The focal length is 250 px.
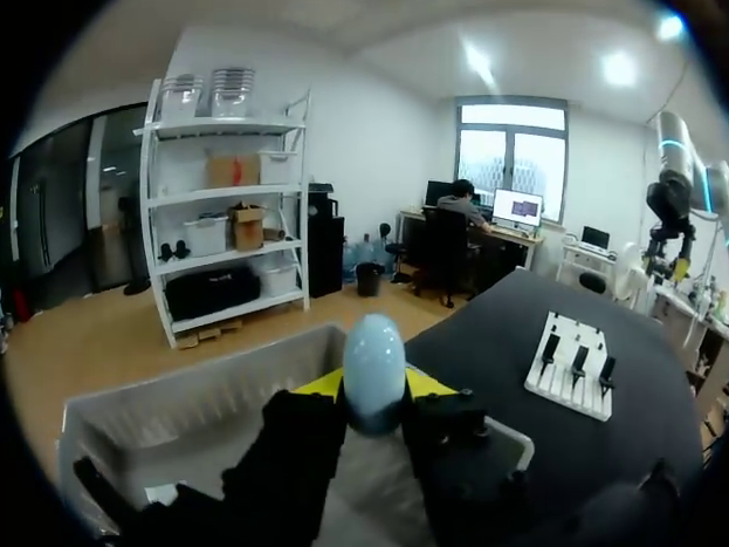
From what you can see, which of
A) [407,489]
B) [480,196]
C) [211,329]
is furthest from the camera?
[480,196]

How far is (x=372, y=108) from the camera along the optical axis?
2.23m

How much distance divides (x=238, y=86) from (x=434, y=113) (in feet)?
8.72

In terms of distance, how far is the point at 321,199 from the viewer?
202.6 centimetres

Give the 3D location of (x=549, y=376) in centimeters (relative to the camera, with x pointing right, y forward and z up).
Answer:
(26.8, 26.0, -15.0)

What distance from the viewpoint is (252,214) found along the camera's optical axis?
140.2 cm

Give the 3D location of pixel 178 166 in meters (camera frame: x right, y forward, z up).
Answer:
(-1.378, 1.302, 0.788)

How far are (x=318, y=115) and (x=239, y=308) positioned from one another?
70.77 inches

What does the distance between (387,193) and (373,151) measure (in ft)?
1.70

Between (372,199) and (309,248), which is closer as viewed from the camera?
(309,248)

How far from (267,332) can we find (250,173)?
1.09 metres

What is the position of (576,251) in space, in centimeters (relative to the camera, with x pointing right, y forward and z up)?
(187.9, 158.3, 21.1)

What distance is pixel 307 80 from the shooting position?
1703 millimetres

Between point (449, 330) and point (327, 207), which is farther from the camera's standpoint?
point (327, 207)

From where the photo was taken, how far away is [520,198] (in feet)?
6.89

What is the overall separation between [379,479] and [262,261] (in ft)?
6.40

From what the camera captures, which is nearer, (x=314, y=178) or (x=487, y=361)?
(x=487, y=361)

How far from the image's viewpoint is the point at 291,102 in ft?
5.61

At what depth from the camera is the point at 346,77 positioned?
192.3 cm

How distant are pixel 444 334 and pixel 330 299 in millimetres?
1832

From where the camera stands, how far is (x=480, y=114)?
2592 millimetres

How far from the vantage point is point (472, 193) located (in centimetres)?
209.7

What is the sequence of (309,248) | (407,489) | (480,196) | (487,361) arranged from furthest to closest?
(480,196)
(309,248)
(487,361)
(407,489)
